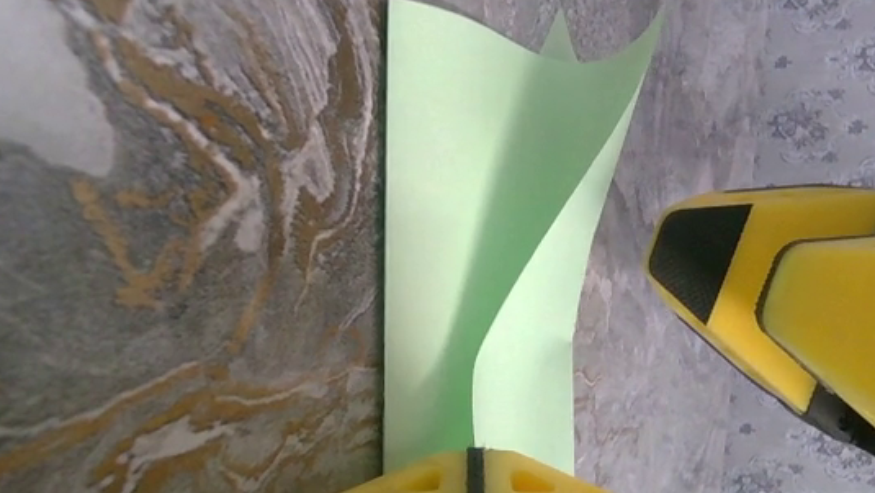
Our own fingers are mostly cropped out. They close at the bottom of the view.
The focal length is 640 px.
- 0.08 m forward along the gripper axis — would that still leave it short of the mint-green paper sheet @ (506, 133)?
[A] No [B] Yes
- A
